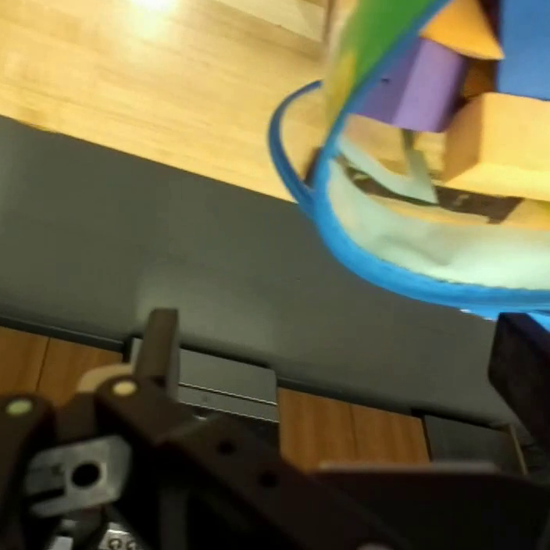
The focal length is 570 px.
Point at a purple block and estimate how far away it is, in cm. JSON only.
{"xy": [413, 98], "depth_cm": 27.2}
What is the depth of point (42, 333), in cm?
268.1
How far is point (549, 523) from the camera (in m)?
0.073
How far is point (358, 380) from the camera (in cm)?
309.2
